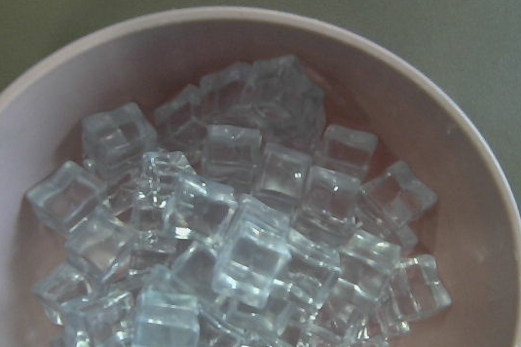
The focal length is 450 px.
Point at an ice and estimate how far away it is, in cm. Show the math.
Position in the image: (67, 196)
Endpoints: (39, 220), (89, 173)
Apparent size = √((89 − 39)² + (220 − 173)²) = 69 px
Actual size ≈ 2.8 cm
Distance from the camera = focal length × actual size ÷ apparent size = 450 × 2.8 ÷ 69 = 18.3 cm
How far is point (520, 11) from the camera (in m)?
0.223
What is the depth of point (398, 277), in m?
0.190
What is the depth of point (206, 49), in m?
0.153
